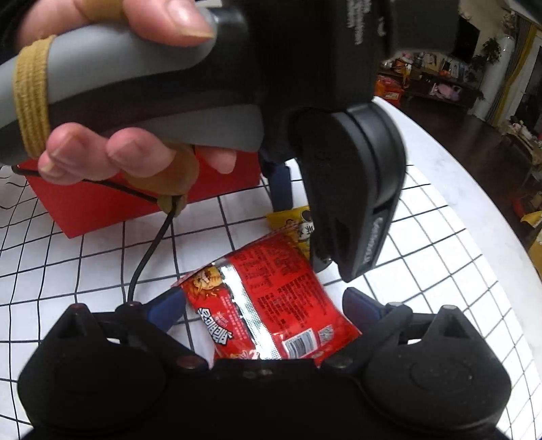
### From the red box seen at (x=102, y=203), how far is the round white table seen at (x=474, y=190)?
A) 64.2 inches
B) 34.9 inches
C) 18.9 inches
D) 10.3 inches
C)

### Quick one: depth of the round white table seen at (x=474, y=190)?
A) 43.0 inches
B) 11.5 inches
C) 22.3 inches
B)

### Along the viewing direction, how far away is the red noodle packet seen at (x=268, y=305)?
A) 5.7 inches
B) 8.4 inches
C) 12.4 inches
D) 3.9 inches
A)

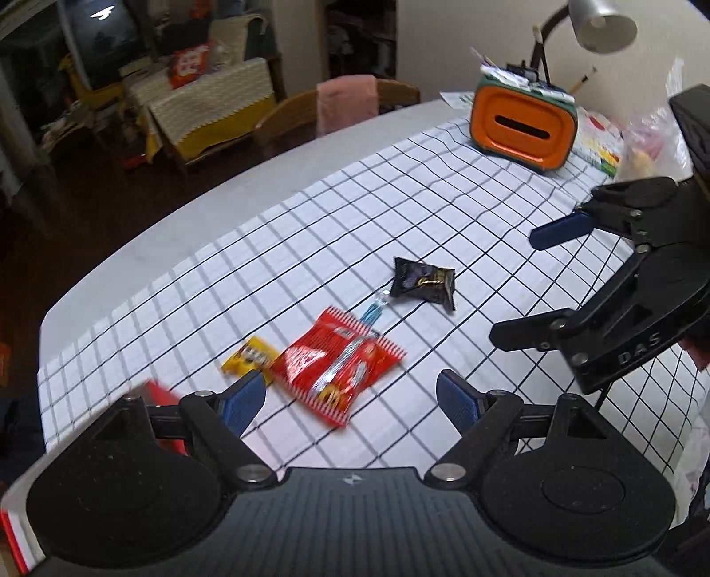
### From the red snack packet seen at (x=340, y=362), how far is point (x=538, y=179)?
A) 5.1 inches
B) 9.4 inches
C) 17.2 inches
C)

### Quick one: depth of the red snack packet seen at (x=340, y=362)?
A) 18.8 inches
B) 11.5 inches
B)

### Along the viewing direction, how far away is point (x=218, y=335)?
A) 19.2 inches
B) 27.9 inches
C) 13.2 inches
C)

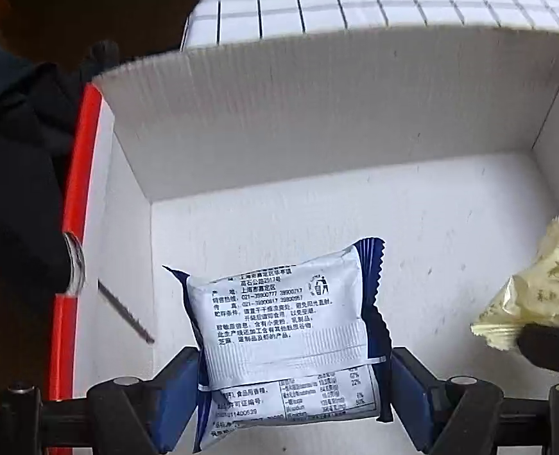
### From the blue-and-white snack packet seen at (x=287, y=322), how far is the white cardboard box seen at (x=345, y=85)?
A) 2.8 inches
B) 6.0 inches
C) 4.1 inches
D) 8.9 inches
B)

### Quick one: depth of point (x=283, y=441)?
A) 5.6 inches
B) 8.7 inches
B)

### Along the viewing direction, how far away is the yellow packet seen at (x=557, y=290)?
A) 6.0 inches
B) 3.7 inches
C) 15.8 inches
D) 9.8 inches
A)

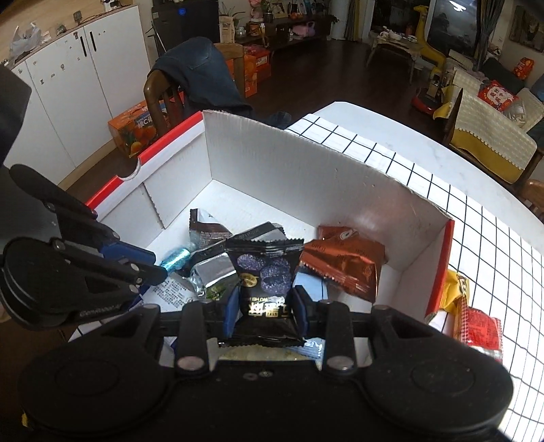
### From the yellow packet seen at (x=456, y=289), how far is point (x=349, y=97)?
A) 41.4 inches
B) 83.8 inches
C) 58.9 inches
B)

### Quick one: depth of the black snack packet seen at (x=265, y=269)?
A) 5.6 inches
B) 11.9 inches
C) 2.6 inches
A)

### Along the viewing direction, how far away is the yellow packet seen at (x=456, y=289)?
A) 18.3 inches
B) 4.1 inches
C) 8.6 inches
C)

